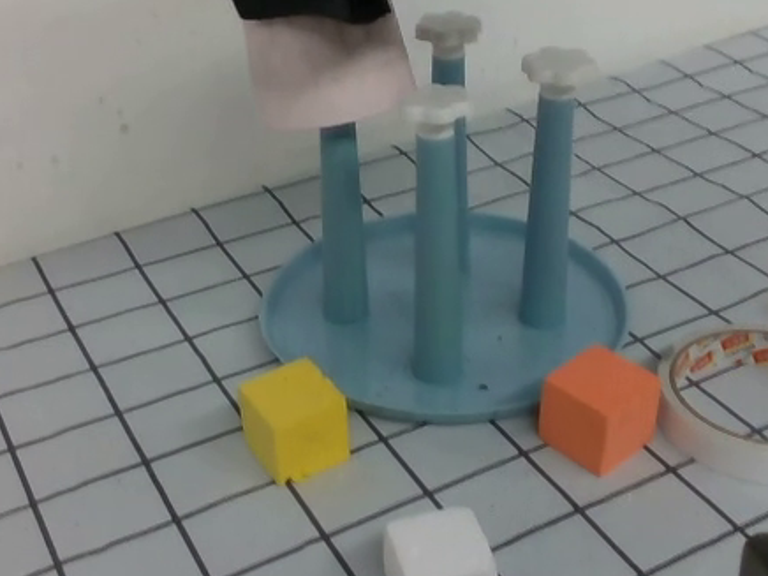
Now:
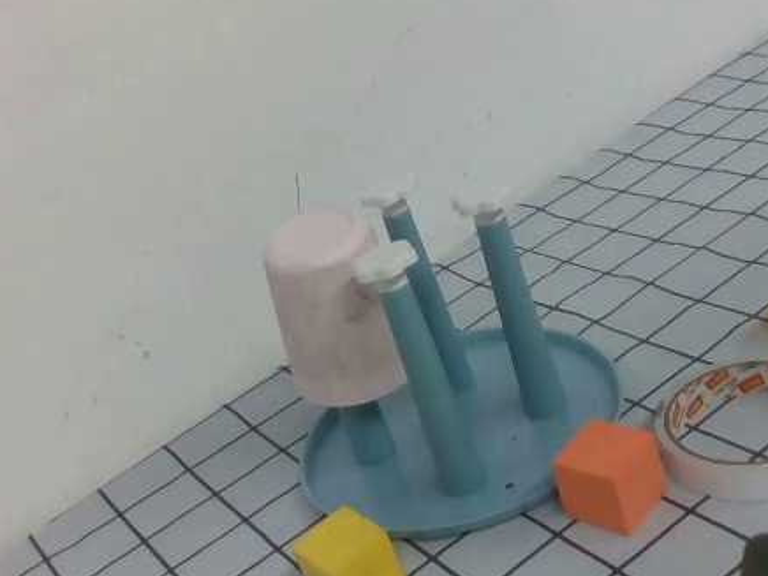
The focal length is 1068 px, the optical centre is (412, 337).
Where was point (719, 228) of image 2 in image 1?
[767, 181]
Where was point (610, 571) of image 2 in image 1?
[571, 508]
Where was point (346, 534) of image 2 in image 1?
[302, 389]
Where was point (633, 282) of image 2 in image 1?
[663, 211]
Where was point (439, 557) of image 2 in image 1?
[390, 440]
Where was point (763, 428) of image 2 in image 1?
[767, 406]
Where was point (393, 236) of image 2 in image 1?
[439, 80]
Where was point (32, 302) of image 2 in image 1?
[15, 29]
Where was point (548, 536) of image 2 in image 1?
[514, 452]
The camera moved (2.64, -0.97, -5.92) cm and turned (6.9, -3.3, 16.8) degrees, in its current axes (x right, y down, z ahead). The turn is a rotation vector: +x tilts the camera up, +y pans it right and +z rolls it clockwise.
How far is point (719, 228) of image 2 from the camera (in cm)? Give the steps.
In image 1: (767, 181)
Lens distortion: small
Without the rotation = (767, 181) rotated by (-6.9, 3.3, -16.8) degrees = (787, 202)
Parallax in x = 787 - 719 = 68 px
Pixels from centre = 787 - 412 = 375 px
Depth = (focal length * move right - pixels from centre * move ahead) / parallax = (1068 * 2.64 - 375 * (-5.92)) / 68 = (2819.52 - (-2220)) / 68 = 5039.52 / 68 = 74.1 cm
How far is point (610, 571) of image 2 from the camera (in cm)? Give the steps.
In image 1: (571, 508)
Lens distortion: small
Without the rotation = (571, 508) rotated by (-6.9, 3.3, -16.8) degrees = (702, 579)
Parallax in x = 702 - 610 = 92 px
Pixels from centre = 702 - 412 = 290 px
Depth = (focal length * move right - pixels from centre * move ahead) / parallax = (1068 * 2.64 - 290 * (-5.92)) / 92 = (2819.52 - (-1716.8)) / 92 = 4536.32 / 92 = 49.3 cm
